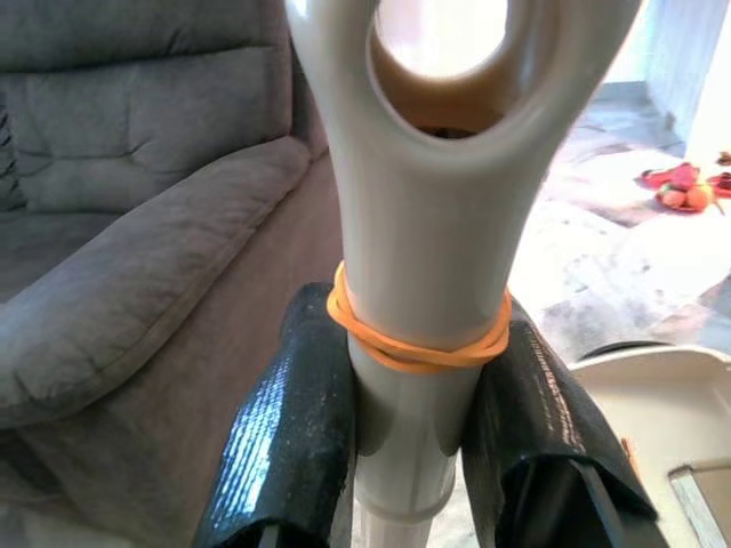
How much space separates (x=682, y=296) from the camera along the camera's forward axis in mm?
1195

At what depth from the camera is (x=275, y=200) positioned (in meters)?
0.854

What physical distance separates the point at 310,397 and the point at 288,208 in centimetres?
86.1

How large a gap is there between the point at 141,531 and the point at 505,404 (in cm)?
89.7

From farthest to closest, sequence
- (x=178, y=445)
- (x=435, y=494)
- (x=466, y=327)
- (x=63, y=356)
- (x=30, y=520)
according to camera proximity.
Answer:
(x=30, y=520) > (x=178, y=445) > (x=63, y=356) > (x=435, y=494) > (x=466, y=327)

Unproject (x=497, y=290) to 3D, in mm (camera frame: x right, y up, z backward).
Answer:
(17, -2, -61)

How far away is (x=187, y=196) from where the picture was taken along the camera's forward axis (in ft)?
2.552

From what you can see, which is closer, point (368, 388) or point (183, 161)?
point (368, 388)

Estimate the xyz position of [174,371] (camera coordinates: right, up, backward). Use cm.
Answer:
(-25.3, -12.5, -60.2)

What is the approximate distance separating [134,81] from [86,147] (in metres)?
0.191

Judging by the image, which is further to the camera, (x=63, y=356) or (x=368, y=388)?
(x=63, y=356)

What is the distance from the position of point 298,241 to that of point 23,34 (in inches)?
26.43

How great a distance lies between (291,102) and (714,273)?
1.181 metres

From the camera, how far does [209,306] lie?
66.8 centimetres

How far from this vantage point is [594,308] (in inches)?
47.22

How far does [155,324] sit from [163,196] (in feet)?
1.019

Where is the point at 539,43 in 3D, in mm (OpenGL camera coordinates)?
(20, 27, -55)

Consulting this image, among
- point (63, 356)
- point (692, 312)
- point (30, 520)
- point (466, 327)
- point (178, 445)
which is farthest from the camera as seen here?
point (692, 312)

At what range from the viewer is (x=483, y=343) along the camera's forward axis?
6.4cm

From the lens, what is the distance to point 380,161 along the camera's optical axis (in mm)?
59

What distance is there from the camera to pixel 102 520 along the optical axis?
2.514 feet

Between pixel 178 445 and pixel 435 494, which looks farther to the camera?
pixel 178 445

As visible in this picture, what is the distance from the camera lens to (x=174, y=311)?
0.592 metres
